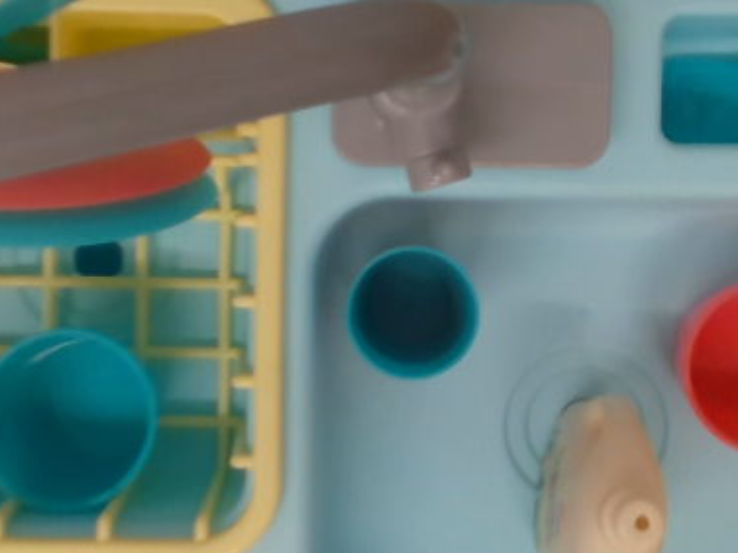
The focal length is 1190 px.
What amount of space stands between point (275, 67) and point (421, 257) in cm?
20.1

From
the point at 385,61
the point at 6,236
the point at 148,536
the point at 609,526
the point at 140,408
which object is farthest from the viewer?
the point at 140,408

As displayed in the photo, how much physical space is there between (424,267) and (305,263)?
0.063 meters

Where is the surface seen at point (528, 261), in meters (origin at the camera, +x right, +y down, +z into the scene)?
(0.058, -0.005, 0.435)

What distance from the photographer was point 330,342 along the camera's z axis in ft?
1.325

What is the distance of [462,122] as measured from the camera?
0.353 m

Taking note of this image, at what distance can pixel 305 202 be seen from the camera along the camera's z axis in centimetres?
37.0

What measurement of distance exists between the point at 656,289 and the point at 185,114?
27.1cm

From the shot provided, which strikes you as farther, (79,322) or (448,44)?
(79,322)

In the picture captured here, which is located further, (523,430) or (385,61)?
(523,430)

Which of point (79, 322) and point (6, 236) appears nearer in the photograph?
point (6, 236)

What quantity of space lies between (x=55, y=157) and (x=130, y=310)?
0.787 ft

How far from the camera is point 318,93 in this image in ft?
0.719

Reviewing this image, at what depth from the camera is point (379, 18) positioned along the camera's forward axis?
228 millimetres

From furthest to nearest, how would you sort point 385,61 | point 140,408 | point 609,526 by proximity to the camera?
point 140,408 → point 609,526 → point 385,61

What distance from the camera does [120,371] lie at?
1.387ft

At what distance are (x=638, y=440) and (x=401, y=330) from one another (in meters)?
0.094

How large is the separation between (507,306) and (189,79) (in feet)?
0.826

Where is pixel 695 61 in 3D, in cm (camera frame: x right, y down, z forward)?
(11.1, -7.3, 40.6)

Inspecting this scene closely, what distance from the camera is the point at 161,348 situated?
0.430 metres

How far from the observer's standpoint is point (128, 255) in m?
0.431

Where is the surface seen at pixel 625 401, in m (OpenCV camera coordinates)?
(0.084, 0.041, 0.399)

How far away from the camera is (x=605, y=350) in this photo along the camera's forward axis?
44.0 cm
